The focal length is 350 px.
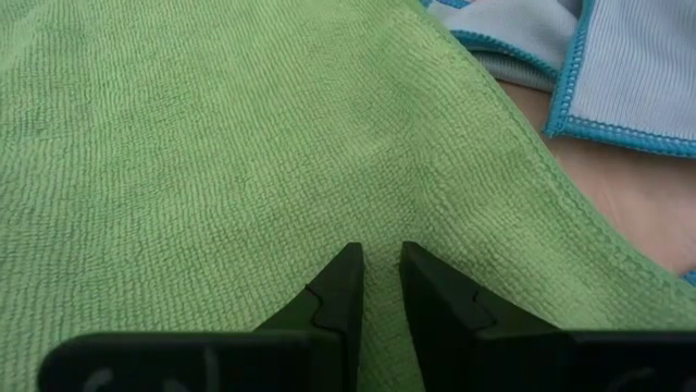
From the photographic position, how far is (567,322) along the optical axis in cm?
9.3

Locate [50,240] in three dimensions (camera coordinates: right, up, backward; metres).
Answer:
(-0.102, -0.014, -0.118)

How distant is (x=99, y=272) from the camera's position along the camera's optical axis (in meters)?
0.114

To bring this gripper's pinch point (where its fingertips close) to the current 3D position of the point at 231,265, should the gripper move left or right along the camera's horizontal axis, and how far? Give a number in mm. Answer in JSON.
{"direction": "left", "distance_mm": 49}

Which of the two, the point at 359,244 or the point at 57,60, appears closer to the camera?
the point at 359,244

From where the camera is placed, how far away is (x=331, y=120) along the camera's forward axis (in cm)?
13.4

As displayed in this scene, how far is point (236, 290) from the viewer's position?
11.0cm

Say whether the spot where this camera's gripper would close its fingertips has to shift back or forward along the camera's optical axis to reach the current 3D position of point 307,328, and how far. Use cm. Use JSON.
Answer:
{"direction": "back", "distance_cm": 5.1}

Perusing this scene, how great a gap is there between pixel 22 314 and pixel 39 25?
0.427 feet

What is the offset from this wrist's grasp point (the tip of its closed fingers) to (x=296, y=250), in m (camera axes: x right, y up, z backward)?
(-0.028, 0.002, -0.005)

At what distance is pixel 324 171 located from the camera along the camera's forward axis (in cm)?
12.5

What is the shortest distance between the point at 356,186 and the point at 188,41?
104mm

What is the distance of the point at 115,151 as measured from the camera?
0.434 feet

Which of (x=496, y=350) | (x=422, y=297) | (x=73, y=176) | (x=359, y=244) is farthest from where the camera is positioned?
(x=73, y=176)

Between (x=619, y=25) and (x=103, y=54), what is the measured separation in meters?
0.207

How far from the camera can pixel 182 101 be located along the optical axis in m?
0.141

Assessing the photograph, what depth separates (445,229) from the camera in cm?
10.8

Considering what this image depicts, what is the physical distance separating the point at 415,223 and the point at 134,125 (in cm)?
11.5

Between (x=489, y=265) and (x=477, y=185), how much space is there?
25 millimetres

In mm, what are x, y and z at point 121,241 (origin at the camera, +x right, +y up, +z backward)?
(-78, -14, -118)

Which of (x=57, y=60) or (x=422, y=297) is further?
(x=57, y=60)

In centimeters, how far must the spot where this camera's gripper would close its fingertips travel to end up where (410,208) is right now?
1.9

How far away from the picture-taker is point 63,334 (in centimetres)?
10.5

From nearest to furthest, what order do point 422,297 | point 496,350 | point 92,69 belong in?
point 496,350 < point 422,297 < point 92,69

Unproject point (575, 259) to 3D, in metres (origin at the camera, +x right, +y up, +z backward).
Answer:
(0.064, -0.017, -0.100)

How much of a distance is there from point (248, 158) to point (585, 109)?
11.7 cm
